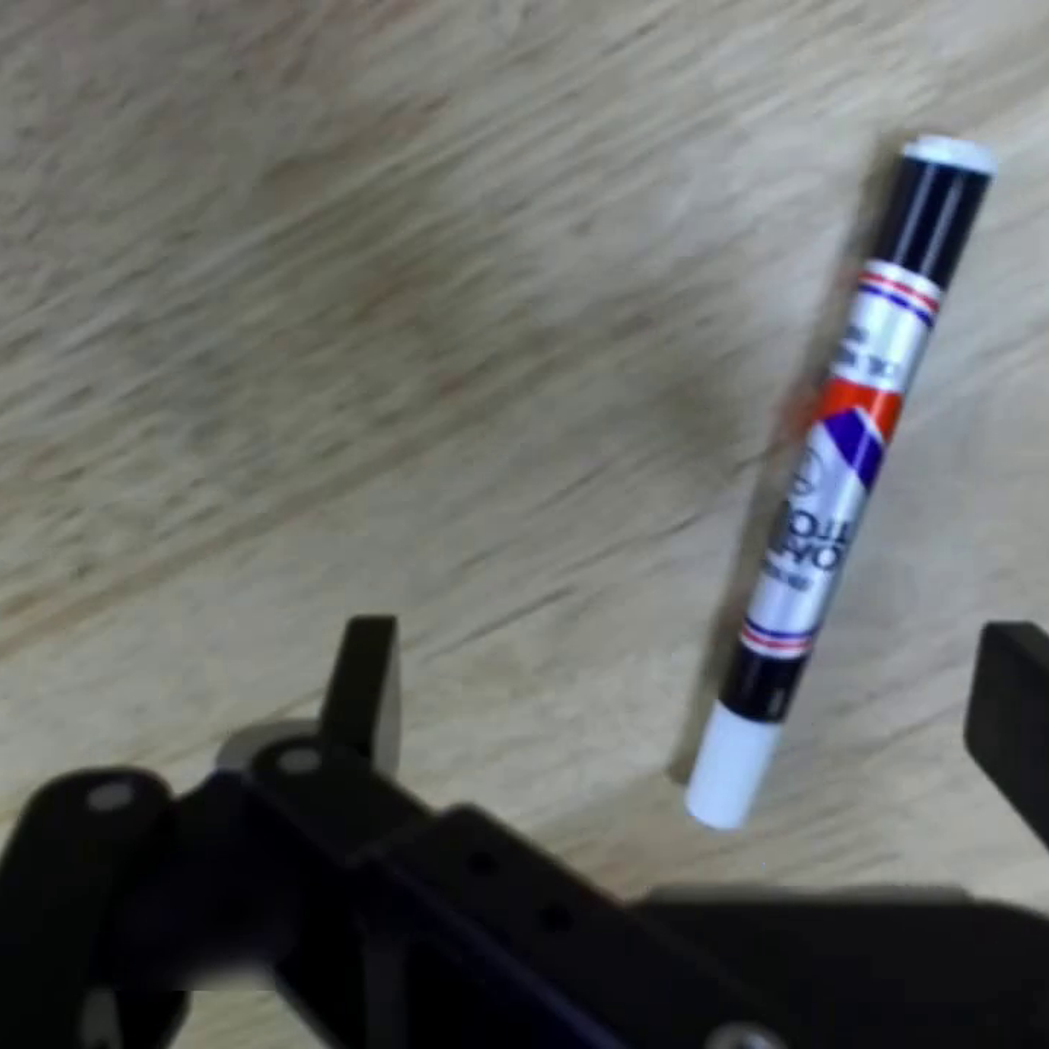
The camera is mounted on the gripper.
length (the marker at (835, 450)) - 15cm
